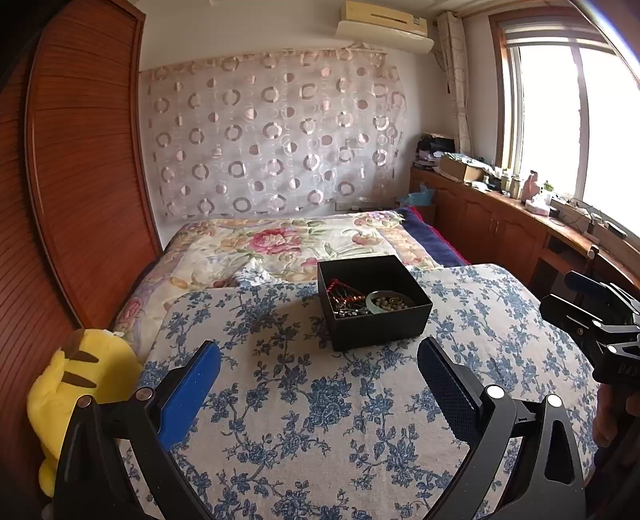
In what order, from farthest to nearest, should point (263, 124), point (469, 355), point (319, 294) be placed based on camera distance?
1. point (263, 124)
2. point (319, 294)
3. point (469, 355)

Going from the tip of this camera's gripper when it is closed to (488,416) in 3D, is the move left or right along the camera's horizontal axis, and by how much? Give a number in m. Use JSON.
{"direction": "right", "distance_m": 0.053}

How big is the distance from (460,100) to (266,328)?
92.05 inches

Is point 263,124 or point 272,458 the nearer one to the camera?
point 272,458

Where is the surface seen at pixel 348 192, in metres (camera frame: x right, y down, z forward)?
(0.262, -0.729, 2.152)

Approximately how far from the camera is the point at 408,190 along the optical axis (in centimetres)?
222.4

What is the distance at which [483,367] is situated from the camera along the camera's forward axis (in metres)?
0.252

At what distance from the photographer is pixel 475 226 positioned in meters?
1.454

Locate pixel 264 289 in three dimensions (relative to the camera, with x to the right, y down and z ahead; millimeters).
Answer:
(-93, 29, 408)

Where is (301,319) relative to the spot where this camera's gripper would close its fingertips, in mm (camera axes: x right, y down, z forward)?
(-27, 32, 218)

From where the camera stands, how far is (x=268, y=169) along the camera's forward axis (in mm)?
1930

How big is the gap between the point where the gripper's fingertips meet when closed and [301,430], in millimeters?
147

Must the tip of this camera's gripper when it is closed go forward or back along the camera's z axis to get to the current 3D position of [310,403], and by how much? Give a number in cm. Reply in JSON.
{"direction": "forward", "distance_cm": 10.6}

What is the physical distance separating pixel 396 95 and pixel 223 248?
1.966m

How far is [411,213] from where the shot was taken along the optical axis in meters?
1.473

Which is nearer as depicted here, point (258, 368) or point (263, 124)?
point (258, 368)

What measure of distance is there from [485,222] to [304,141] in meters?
1.537

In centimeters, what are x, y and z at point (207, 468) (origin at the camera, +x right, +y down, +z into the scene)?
(-10.8, 19.0, 16.3)

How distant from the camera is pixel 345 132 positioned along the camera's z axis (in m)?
1.867

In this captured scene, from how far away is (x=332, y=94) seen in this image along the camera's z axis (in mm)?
1667

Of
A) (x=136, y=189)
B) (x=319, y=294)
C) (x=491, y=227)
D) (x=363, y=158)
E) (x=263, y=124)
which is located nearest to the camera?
(x=319, y=294)

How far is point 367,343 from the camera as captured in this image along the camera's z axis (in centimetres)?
29.7

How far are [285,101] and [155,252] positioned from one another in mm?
1523

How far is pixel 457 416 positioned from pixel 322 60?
2.309 metres

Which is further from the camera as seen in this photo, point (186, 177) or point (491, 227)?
point (186, 177)

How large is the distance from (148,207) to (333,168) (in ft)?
5.056

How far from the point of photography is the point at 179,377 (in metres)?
0.076
